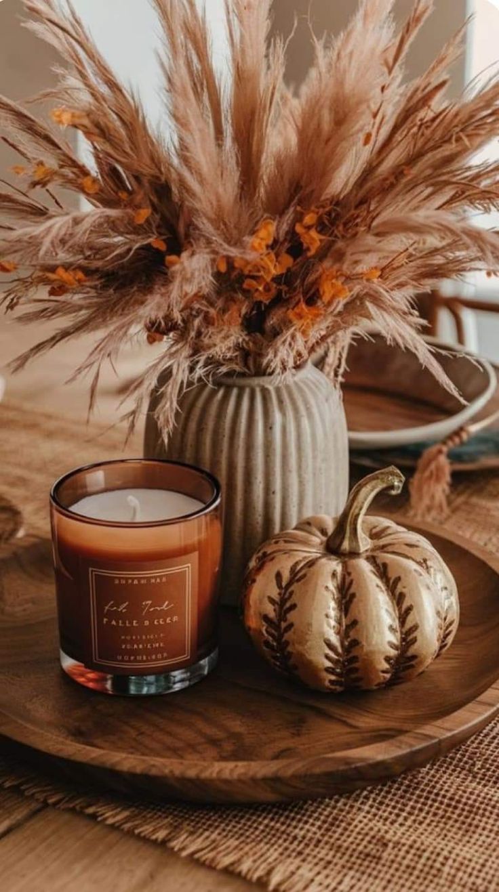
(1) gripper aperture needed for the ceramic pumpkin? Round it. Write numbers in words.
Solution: ten centimetres
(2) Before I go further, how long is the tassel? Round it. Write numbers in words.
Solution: six centimetres
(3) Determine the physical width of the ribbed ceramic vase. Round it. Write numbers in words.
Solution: twelve centimetres
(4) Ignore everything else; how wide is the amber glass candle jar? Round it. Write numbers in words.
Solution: eight centimetres
